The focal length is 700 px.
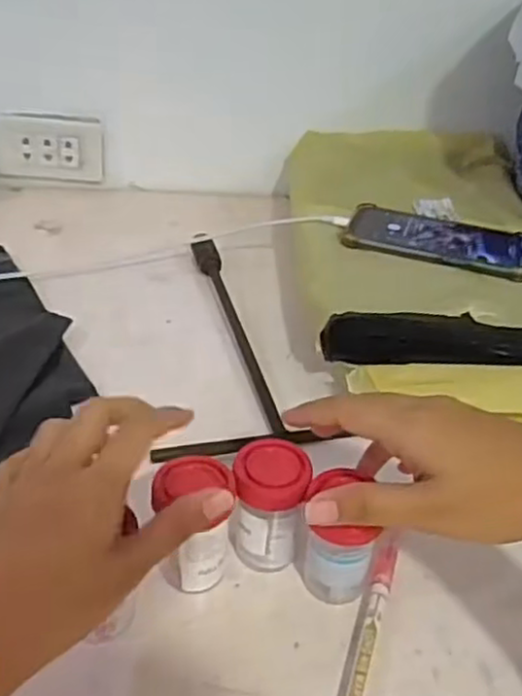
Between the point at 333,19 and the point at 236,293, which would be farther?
the point at 333,19

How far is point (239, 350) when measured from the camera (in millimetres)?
579

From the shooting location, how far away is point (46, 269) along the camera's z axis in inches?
26.80

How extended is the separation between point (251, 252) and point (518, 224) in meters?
0.271

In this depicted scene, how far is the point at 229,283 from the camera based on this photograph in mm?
675

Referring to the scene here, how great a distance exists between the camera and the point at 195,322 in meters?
0.620

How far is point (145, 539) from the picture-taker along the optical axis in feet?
1.011

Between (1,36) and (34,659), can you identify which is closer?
(34,659)

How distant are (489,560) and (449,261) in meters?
0.271

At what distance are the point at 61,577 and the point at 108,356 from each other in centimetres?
30.3

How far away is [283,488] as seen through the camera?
37.6cm

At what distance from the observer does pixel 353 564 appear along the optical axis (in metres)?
0.378

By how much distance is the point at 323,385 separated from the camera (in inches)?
21.77

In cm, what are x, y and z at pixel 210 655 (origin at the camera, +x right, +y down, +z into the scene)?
(-2.6, 15.8, 36.2)

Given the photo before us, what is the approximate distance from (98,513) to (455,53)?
66.4 cm

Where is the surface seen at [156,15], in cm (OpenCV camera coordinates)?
(-11.2, -35.9, 75.5)

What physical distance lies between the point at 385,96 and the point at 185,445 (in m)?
0.500

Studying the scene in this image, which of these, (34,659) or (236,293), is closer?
(34,659)

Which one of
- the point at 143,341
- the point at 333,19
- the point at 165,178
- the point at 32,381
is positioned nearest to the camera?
the point at 32,381

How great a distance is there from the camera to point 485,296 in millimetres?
557

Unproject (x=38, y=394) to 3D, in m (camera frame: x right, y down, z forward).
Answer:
(-0.162, 0.034, 0.517)

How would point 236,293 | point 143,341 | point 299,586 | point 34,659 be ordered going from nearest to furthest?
point 34,659 → point 299,586 → point 143,341 → point 236,293

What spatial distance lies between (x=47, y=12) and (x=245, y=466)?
0.596 m
